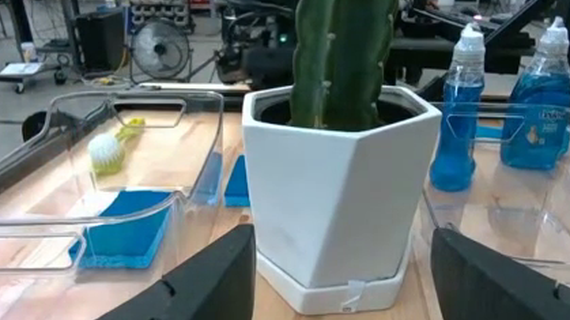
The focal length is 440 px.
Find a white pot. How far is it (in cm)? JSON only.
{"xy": [336, 180], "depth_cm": 27.2}
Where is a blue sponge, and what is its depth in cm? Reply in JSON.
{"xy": [124, 241], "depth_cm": 35.1}
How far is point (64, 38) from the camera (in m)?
3.435
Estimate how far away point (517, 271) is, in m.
0.080
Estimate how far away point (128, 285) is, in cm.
32.7
